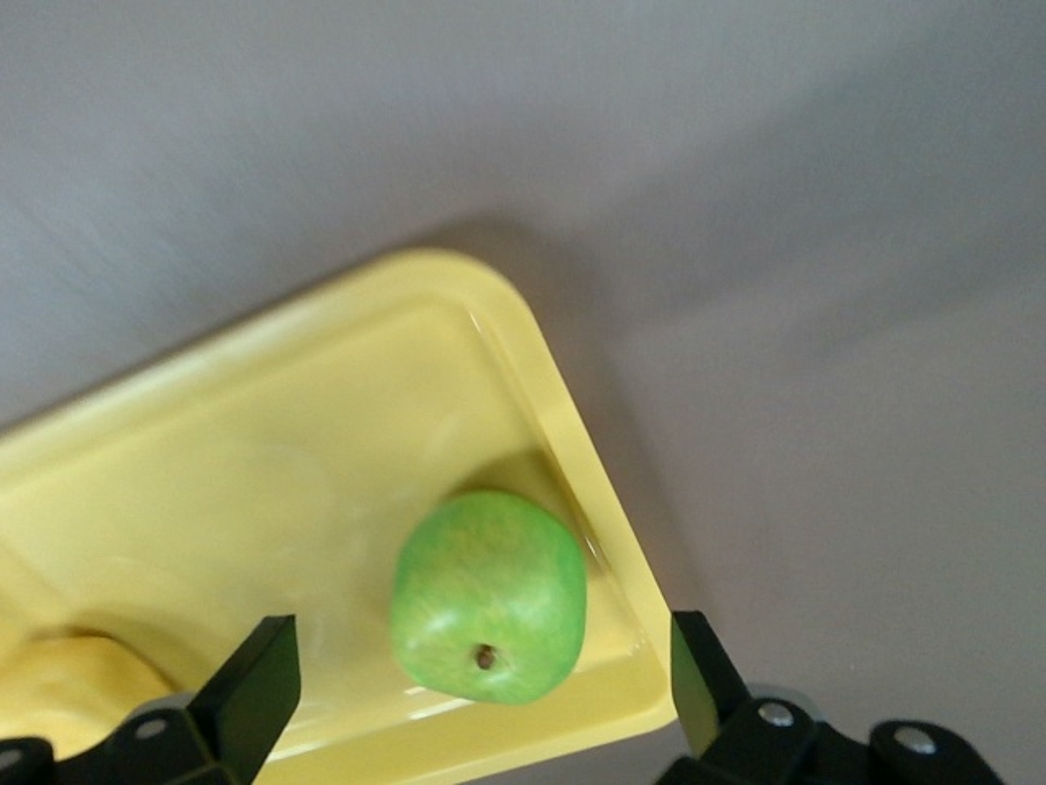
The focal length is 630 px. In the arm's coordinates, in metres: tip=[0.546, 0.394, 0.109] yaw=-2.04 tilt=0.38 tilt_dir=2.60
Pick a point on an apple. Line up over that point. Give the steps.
Apple: at (491, 597)
Going straight down, the gripper lands at: (504, 421)
Offset right in the image ≈ -0.002 m
Offset up in the image ≈ -0.037 m
Image right, in the arm's axes = (cos(yaw), sin(yaw)) = (cos(-2.04), sin(-2.04)) = (-0.452, -0.892)
Image up, in the arm's axes = (-sin(yaw), cos(yaw)) = (0.892, -0.452)
Move = offset right × image right + offset up × image up = -0.002 × (-0.452, -0.892) + (-0.037) × (0.892, -0.452) = (-0.032, 0.019) m
Target = tip + move = (0.546, 0.394) + (-0.032, 0.019) = (0.514, 0.413) m
Length of the move = √((-0.032)² + 0.019²) = 0.037 m
Lined up already (within 0.02 m)? 0.037 ≥ 0.02, so no
